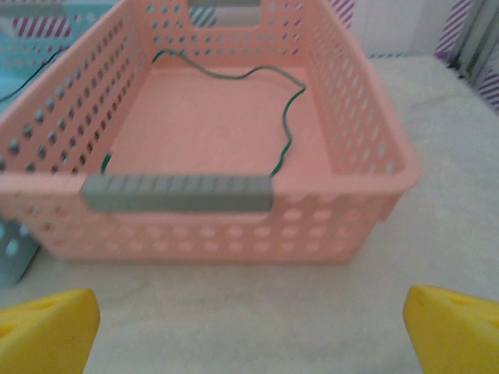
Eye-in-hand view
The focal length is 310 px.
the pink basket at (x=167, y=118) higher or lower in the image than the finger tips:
higher
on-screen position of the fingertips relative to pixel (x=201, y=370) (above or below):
above
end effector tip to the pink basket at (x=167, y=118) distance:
9.8 inches
